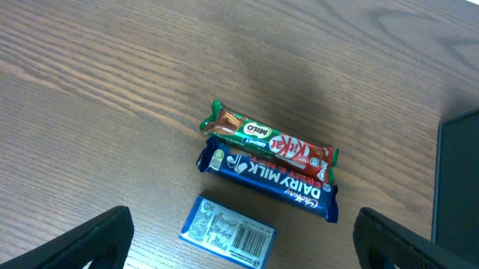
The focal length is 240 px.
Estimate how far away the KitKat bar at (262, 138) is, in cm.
24.0
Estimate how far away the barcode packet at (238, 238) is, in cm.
20.0
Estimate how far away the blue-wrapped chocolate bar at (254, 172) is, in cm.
22.8
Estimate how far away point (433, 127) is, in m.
0.293
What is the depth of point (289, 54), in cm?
29.7
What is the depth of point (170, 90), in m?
0.261
